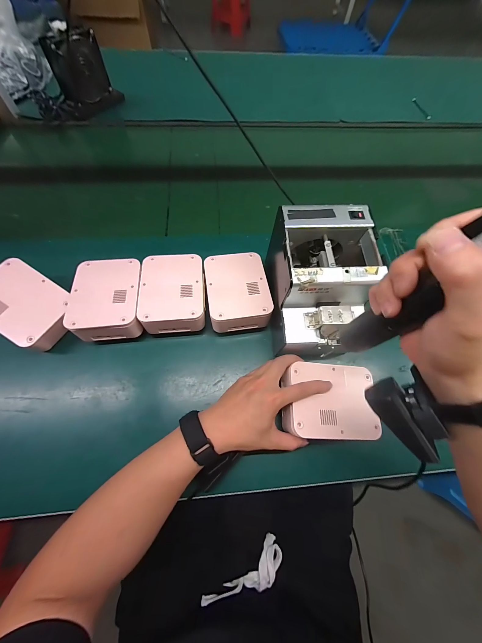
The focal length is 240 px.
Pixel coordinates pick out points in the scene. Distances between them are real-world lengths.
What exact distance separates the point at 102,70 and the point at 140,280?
64.9cm

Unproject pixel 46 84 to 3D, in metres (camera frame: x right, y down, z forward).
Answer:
(-0.547, -0.666, 0.678)

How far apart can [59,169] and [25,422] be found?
746 millimetres

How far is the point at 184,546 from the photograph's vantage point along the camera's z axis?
0.37 meters

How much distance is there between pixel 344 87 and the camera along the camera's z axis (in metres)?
0.71

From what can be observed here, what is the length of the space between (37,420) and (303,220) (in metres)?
0.49

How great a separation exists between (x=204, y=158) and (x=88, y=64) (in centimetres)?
35.8

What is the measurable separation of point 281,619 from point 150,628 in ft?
0.55

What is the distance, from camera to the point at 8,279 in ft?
1.20

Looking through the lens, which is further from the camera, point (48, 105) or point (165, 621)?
point (48, 105)

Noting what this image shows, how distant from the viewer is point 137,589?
0.34m

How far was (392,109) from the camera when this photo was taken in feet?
2.46

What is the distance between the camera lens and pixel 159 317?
1.168ft

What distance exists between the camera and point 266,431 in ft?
0.97

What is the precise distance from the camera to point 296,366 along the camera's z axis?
337mm

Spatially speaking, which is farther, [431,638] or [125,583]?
[431,638]

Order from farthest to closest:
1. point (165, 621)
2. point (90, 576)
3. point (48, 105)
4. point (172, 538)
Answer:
point (48, 105) > point (172, 538) > point (165, 621) > point (90, 576)

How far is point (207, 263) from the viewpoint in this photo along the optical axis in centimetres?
40.8

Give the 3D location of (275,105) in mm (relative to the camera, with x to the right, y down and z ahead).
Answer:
(104, -661, 740)

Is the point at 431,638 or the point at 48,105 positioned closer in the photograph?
the point at 48,105

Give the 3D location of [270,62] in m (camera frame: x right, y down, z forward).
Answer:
(0.083, -0.724, 0.675)

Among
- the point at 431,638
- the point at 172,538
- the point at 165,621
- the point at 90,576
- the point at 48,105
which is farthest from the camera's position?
the point at 431,638

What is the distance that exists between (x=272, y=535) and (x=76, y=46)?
1082 mm
